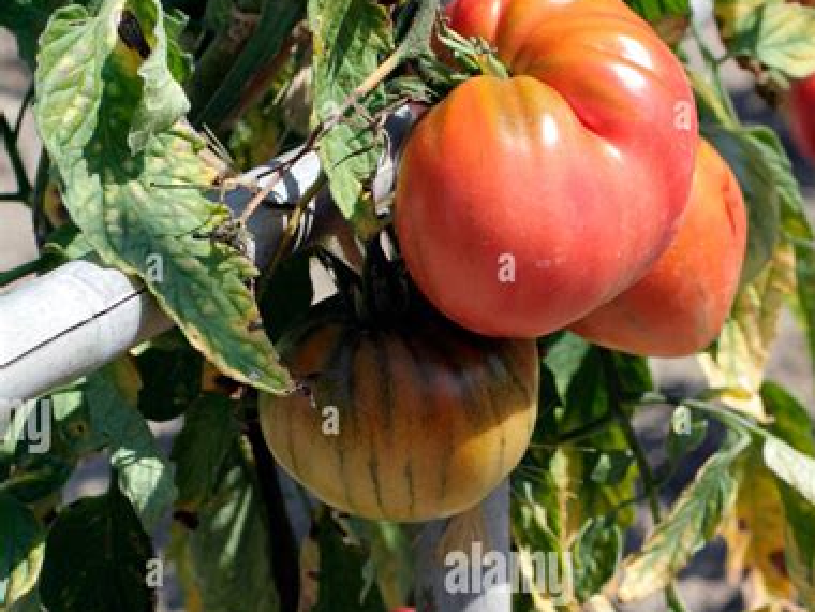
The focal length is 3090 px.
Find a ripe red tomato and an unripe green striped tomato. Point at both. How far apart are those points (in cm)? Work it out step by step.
Ripe red tomato: pixel (545, 162), depth: about 84.3 cm
Unripe green striped tomato: pixel (404, 417), depth: about 88.5 cm
Offset across the image: about 7.8 cm
Depth offset = 88.5 - 84.3 = 4.2 cm
Straight-line distance = sqrt(offset across the image^2 + depth offset^2) = sqrt(7.8^2 + 4.2^2) = 8.9 cm
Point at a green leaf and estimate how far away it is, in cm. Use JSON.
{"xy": [153, 175], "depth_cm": 82.0}
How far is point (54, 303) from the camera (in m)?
0.796
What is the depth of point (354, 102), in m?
0.838
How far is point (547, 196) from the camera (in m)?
0.839
